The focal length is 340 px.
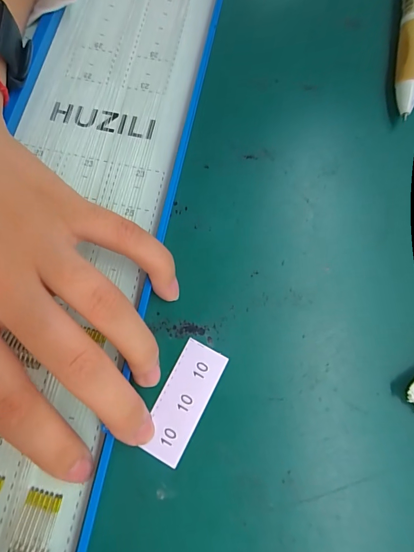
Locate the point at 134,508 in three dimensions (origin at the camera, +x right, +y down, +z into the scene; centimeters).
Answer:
(-2.9, 8.7, 13.7)

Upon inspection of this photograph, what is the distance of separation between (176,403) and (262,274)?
0.065 meters

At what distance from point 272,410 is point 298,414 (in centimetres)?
1.0

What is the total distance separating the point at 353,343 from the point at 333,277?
28 millimetres

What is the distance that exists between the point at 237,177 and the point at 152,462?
12.8cm

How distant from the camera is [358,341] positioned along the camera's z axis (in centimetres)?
15.6

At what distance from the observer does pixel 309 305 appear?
15.5 centimetres

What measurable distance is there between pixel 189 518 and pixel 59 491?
0.049 metres

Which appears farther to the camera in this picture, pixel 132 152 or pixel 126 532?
pixel 132 152

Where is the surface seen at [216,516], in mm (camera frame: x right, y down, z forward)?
(2, 88, 139)

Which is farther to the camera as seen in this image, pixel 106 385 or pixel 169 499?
pixel 169 499

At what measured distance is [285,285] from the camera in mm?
156

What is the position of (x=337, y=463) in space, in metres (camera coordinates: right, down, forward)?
(0.048, 0.070, 0.147)

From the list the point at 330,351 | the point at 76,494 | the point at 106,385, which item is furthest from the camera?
the point at 330,351

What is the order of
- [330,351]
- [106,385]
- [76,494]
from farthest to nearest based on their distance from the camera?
1. [330,351]
2. [76,494]
3. [106,385]

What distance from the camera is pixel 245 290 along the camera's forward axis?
155 millimetres

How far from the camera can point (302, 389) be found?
0.492 ft

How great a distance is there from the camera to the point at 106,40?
165mm

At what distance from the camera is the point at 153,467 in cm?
14.0

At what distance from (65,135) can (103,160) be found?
0.025 metres

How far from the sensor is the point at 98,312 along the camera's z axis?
109 mm

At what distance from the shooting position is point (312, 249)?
16.0 cm
